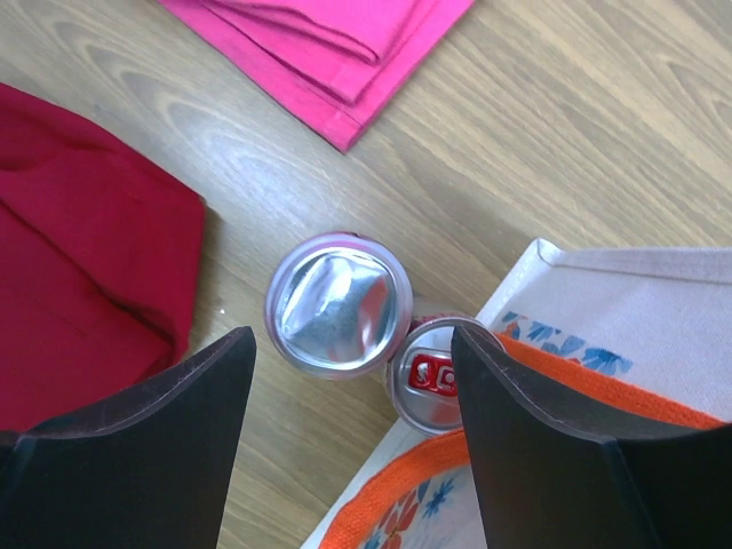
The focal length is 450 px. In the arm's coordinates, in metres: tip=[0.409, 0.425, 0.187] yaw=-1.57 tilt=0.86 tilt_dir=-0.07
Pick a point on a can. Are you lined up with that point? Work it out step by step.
Can: pixel (339, 294)
Spot straight below the gripper: (349, 330)
Offset right in the picture ≈ -0.004 m
Offset up in the picture ≈ 0.013 m
Picture right, in the arm's axes = (cos(yaw), sin(yaw)) = (cos(-1.57), sin(-1.57)) = (0.001, -1.000)
Picture up, in the arm's axes = (-sin(yaw), cos(yaw)) = (1.000, 0.001)
Move = offset right × picture right + offset up × picture up = -0.004 × (0.001, -1.000) + 0.013 × (1.000, 0.001) = (0.013, 0.004) m
Goal = tip + move = (0.409, 0.425) + (0.013, 0.004) = (0.422, 0.429) m
Length of the move = √(0.013² + 0.004²) = 0.014 m
Lined up (within 0.02 m)? 0.014 < 0.02, so yes
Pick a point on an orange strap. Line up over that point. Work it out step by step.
Orange strap: pixel (438, 454)
Spot straight below the gripper: (349, 330)
Offset right in the picture ≈ 0.036 m
Offset up in the picture ≈ -0.053 m
Picture right, in the arm's axes = (cos(yaw), sin(yaw)) = (cos(-1.57), sin(-1.57)) = (0.001, -1.000)
Picture up, in the arm's axes = (-sin(yaw), cos(yaw)) = (1.000, 0.001)
Move = offset right × picture right + offset up × picture up = 0.036 × (0.001, -1.000) + (-0.053) × (1.000, 0.001) = (-0.053, -0.036) m
Goal = tip + move = (0.409, 0.425) + (-0.053, -0.036) = (0.356, 0.389) m
Length of the move = √((-0.053)² + (-0.036)²) = 0.064 m
Already lined up (within 0.02 m)? 0.064 ≥ 0.02, so no
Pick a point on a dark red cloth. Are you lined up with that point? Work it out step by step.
Dark red cloth: pixel (103, 231)
Spot straight below the gripper: (349, 330)
Offset right in the picture ≈ -0.148 m
Offset up in the picture ≈ 0.049 m
Picture right, in the arm's axes = (cos(yaw), sin(yaw)) = (cos(-1.57), sin(-1.57)) = (0.001, -1.000)
Picture up, in the arm's axes = (-sin(yaw), cos(yaw)) = (1.000, 0.001)
Move = offset right × picture right + offset up × picture up = -0.148 × (0.001, -1.000) + 0.049 × (1.000, 0.001) = (0.049, 0.148) m
Goal = tip + move = (0.409, 0.425) + (0.049, 0.148) = (0.458, 0.573) m
Length of the move = √(0.049² + 0.148²) = 0.156 m
Lined up (within 0.02 m)? 0.156 ≥ 0.02, so no
